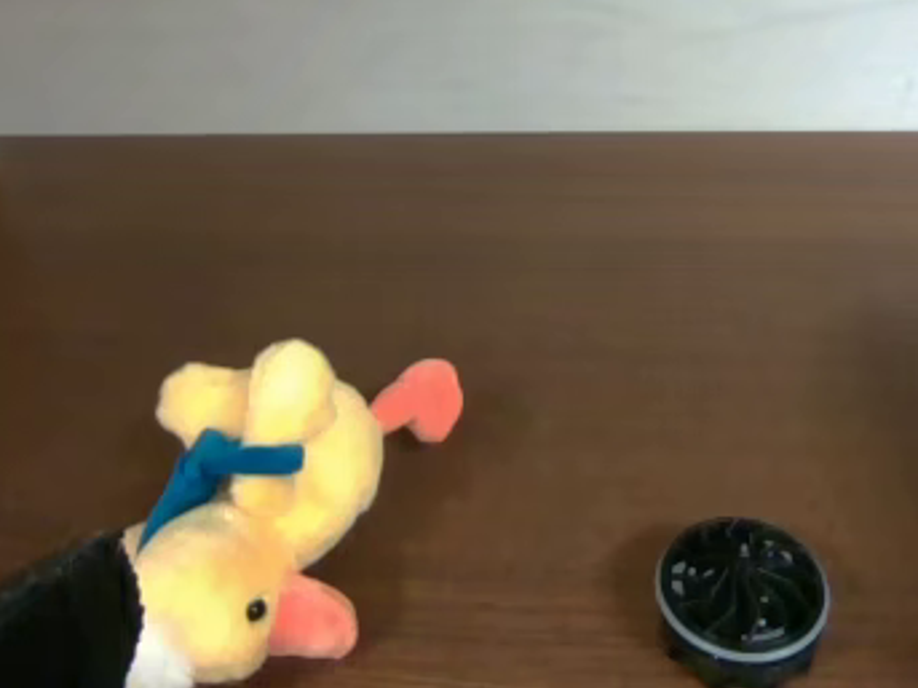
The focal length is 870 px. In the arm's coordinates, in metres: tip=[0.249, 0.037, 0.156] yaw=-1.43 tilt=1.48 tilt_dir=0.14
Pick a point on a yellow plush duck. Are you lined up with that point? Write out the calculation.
Yellow plush duck: pixel (263, 499)
Going straight down, the gripper lands: below the picture
Offset right in the picture ≈ -0.095 m
Offset up in the picture ≈ 0.130 m
Picture right, in the arm's axes = (cos(yaw), sin(yaw)) = (cos(-1.43), sin(-1.43)) = (0.140, -0.990)
Picture up, in the arm's axes = (-sin(yaw), cos(yaw)) = (0.990, 0.140)
Move = offset right × picture right + offset up × picture up = -0.095 × (0.140, -0.990) + 0.130 × (0.990, 0.140) = (0.115, 0.112) m
Goal = tip + move = (0.249, 0.037) + (0.115, 0.112) = (0.364, 0.149) m
Distance to move = √(0.115² + 0.112²) = 0.161 m
Lined up (within 0.02 m)? 0.161 ≥ 0.02, so no
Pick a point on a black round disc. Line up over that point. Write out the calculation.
Black round disc: pixel (742, 598)
Going straight down, the gripper lands: below the picture
Offset right in the picture ≈ 0.052 m
Offset up in the picture ≈ 0.109 m
Picture right, in the arm's axes = (cos(yaw), sin(yaw)) = (cos(-1.43), sin(-1.43)) = (0.140, -0.990)
Picture up, in the arm's axes = (-sin(yaw), cos(yaw)) = (0.990, 0.140)
Move = offset right × picture right + offset up × picture up = 0.052 × (0.140, -0.990) + 0.109 × (0.990, 0.140) = (0.115, -0.036) m
Goal = tip + move = (0.249, 0.037) + (0.115, -0.036) = (0.364, 0.001) m
Distance to move = √(0.115² + (-0.036)²) = 0.121 m
Lined up before the move (within 0.02 m)? 0.121 ≥ 0.02, so no
